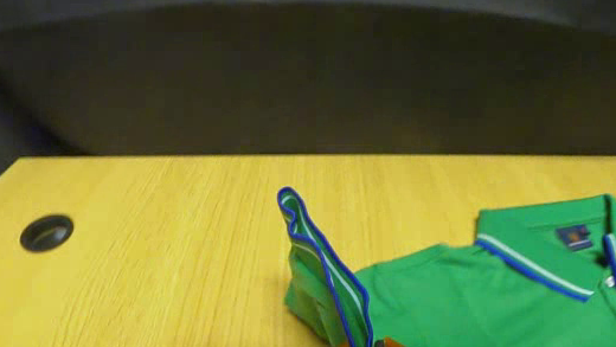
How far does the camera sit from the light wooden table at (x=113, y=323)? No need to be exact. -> The light wooden table at (x=113, y=323) sits about 21 cm away.
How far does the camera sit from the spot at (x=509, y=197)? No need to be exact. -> The spot at (x=509, y=197) sits about 31 cm away.
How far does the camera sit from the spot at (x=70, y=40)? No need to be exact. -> The spot at (x=70, y=40) sits about 28 cm away.
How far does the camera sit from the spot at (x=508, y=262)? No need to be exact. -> The spot at (x=508, y=262) sits about 23 cm away.
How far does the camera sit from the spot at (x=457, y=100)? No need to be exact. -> The spot at (x=457, y=100) sits about 31 cm away.
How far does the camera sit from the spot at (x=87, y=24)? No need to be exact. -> The spot at (x=87, y=24) sits about 28 cm away.
